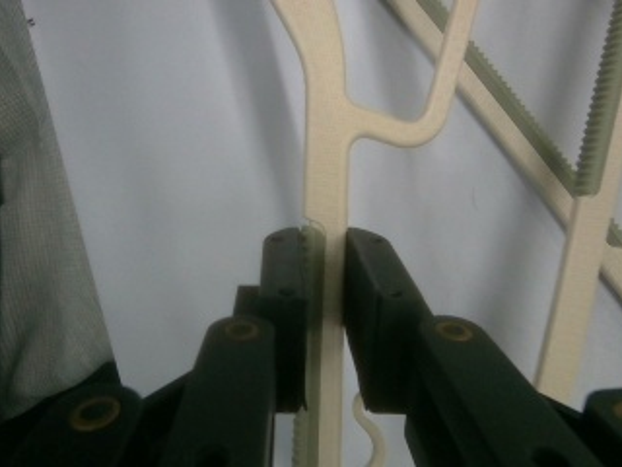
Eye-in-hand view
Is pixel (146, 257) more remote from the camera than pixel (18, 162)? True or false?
False.

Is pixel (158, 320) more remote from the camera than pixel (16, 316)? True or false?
False.

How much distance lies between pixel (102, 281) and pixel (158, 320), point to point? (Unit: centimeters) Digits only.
2.7

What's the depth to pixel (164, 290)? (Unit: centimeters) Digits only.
15.5

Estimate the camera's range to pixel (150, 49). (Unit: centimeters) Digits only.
15.0

